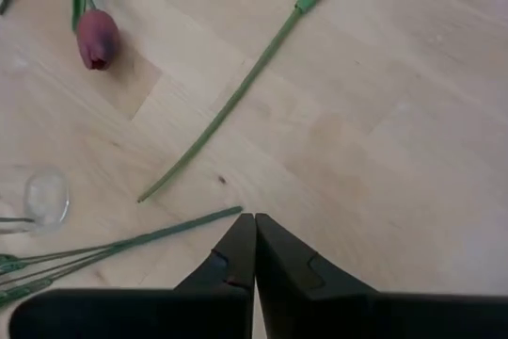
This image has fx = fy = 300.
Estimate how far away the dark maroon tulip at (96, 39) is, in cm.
22.5
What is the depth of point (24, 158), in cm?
28.0
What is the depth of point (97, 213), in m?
0.251
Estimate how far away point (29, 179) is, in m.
0.277
